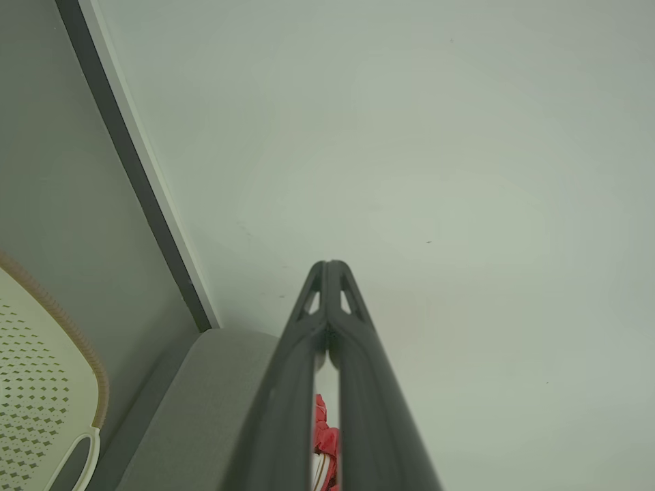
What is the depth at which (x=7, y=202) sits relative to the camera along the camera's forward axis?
43.9 centimetres

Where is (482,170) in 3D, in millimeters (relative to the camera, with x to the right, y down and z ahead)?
(243, -118, 514)

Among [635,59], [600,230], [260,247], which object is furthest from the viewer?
[260,247]

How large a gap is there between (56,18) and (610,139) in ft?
2.861

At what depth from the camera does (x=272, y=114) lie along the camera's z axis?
22.07 inches

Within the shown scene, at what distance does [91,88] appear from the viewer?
548 millimetres

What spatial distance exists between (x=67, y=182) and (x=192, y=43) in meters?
0.305

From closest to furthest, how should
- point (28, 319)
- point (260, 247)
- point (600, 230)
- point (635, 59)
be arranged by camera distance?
1. point (28, 319)
2. point (635, 59)
3. point (600, 230)
4. point (260, 247)

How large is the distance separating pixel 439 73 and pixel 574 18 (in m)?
0.170

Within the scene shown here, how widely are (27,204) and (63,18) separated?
11.67 inches

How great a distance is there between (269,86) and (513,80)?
1.183ft

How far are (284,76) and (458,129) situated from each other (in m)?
0.284

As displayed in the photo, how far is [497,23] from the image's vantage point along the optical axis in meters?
0.417

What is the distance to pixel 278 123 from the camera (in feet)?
1.857

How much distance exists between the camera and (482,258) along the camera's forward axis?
587mm

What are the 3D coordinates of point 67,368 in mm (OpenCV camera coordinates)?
(-306, 145, 366)

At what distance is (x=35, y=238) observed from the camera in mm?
474

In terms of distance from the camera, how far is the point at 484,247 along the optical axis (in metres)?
0.576

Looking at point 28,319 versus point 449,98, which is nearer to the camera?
point 28,319

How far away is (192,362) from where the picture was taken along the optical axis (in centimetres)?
67.6

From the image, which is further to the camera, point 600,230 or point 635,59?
point 600,230

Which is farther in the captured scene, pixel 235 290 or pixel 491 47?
pixel 235 290

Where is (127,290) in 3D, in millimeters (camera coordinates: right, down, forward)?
(-394, 90, 635)
